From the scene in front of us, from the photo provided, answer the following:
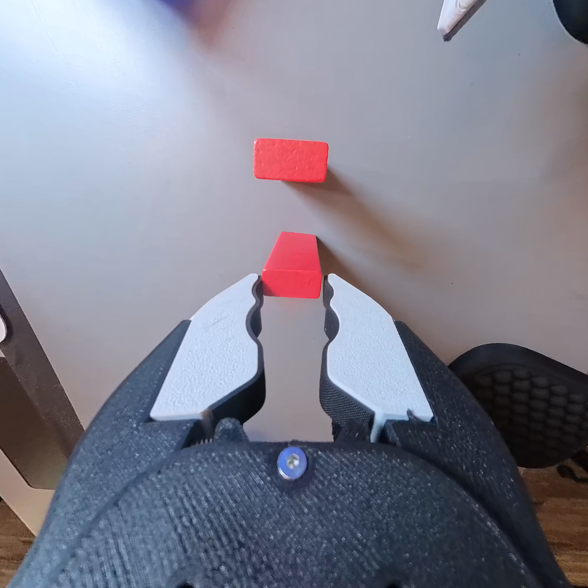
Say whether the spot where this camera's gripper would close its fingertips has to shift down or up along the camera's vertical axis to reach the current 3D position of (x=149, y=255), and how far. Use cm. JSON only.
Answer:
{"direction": "up", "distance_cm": 2.5}

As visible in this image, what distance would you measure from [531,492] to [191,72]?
98.88 inches

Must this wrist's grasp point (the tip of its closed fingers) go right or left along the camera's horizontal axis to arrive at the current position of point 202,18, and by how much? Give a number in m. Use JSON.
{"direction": "left", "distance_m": 0.055}

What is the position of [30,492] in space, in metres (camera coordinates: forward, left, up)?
(0.385, 0.412, -0.309)

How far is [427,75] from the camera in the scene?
0.155 m

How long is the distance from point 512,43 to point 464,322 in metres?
0.195

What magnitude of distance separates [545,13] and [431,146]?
82 mm

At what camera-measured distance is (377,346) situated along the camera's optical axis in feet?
0.271

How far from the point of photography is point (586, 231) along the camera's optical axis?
0.618 feet

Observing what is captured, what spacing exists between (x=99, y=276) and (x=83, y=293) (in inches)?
1.09

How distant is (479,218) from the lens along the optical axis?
0.189m

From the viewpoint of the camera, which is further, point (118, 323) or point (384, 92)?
point (118, 323)

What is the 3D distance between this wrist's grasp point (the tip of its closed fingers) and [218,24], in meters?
0.162

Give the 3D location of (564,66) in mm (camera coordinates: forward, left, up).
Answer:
(150, -164, 138)

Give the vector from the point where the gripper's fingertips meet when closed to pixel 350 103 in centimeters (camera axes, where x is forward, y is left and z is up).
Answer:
(1.9, -3.8, 11.7)

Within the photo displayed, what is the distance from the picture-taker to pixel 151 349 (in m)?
0.257

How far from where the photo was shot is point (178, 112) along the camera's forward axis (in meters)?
0.170

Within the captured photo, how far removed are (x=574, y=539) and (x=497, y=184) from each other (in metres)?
3.020

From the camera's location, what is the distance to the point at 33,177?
0.629ft

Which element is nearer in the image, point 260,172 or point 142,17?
point 260,172

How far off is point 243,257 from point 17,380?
0.314m

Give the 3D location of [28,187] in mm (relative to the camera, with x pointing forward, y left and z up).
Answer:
(195, 210, 84)

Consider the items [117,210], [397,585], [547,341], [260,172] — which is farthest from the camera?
[547,341]

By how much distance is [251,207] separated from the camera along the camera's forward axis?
0.637ft

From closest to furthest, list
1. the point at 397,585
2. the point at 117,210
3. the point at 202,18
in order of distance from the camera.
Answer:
the point at 397,585 → the point at 202,18 → the point at 117,210

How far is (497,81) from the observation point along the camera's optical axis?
0.155 metres

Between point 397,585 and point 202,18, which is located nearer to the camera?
point 397,585
